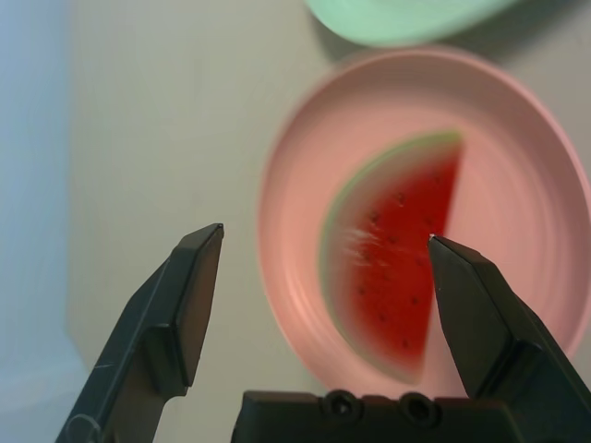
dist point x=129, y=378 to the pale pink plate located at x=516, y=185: 168 millimetres
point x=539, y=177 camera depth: 157 millimetres
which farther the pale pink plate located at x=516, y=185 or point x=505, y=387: The pale pink plate located at x=516, y=185
